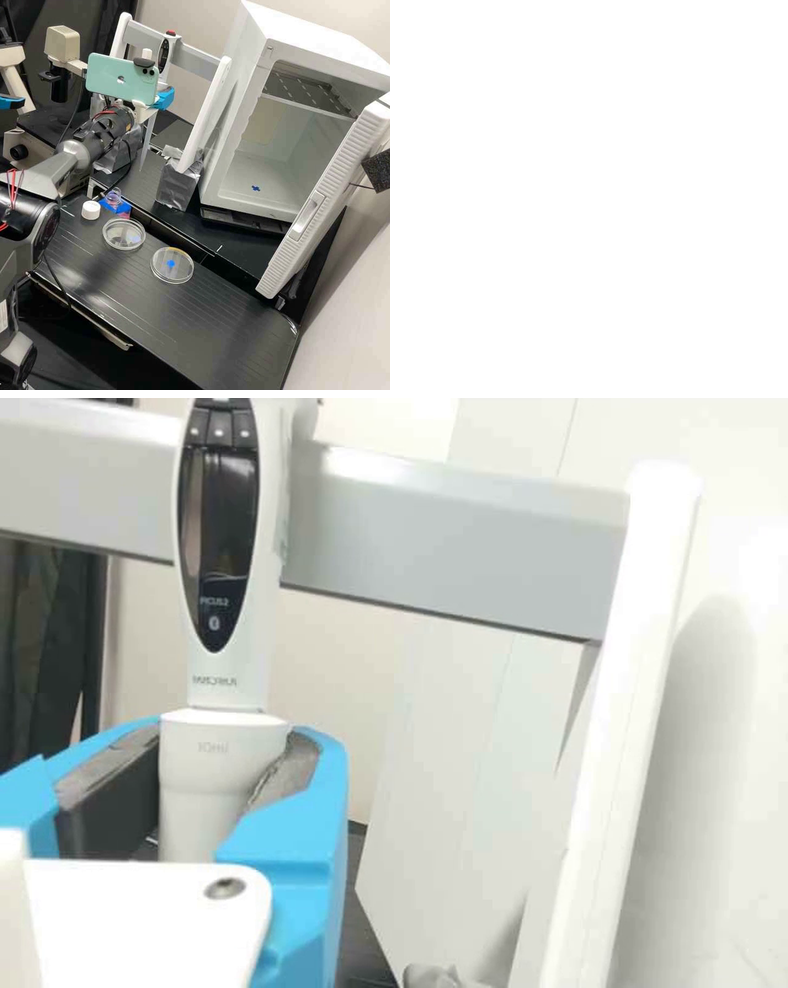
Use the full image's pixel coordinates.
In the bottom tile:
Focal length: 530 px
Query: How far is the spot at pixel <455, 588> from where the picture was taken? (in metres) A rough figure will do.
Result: Roughly 0.18 metres.
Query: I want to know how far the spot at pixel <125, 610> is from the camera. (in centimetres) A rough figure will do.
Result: Roughly 101 centimetres.
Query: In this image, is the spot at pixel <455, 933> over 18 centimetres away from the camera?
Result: Yes.
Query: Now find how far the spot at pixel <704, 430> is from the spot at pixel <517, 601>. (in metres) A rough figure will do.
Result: Roughly 0.12 metres.
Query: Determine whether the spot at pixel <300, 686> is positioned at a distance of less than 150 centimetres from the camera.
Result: Yes.
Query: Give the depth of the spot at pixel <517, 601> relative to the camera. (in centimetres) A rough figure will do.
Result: Roughly 18 centimetres.
